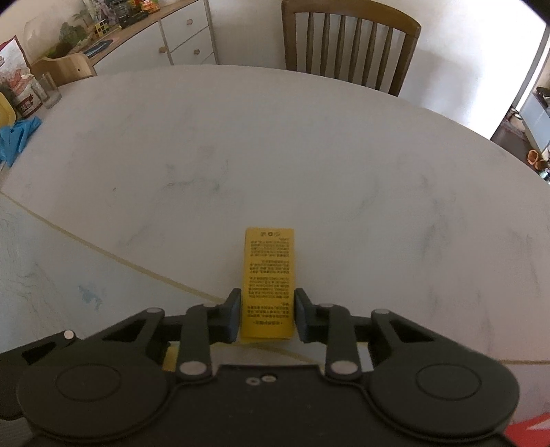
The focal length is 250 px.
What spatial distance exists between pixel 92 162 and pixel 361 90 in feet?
1.16

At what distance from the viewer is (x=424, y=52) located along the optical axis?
621 millimetres

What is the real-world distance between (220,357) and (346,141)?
0.23m

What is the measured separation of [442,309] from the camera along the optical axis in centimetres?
16.4

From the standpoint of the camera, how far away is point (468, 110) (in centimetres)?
73.4

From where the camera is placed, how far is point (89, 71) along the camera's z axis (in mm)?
389

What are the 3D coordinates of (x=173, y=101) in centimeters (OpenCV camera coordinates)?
(-12.6, -17.5, 28.9)

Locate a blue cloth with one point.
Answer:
(17, 136)

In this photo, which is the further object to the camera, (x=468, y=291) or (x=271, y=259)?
(x=468, y=291)

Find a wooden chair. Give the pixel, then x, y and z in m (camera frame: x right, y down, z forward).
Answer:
[354, 46], at (0.297, -0.650, 0.671)

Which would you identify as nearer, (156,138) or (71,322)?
(71,322)

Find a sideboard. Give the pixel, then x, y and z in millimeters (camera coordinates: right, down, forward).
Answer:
(154, 37), at (-337, -583, 533)

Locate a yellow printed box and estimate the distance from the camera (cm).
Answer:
(267,275), 14.1 cm

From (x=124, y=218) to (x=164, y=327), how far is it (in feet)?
0.56

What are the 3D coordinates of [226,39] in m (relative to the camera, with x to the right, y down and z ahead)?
(-0.173, -0.800, 0.817)

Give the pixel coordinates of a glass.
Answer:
(47, 91)

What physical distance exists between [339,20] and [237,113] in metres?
0.72

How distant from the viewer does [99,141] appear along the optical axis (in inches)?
10.65

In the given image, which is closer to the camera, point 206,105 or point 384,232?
point 384,232

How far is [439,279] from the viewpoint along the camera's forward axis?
17.5 centimetres

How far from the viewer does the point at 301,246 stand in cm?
19.5

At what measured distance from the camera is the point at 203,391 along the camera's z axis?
0.160 ft

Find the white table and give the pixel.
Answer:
(275, 154)
